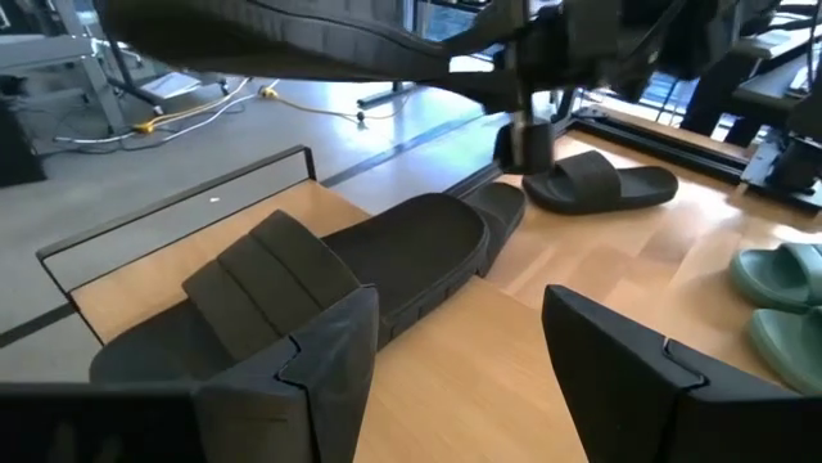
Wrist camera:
Input: Is a rightward sweep from the image centre the one that risks meeting the black slide at [586, 187]?
Output: Yes
Input: If the wrist turned the camera away from the black slide at [586, 187], would it be turning left or right?
Output: Left
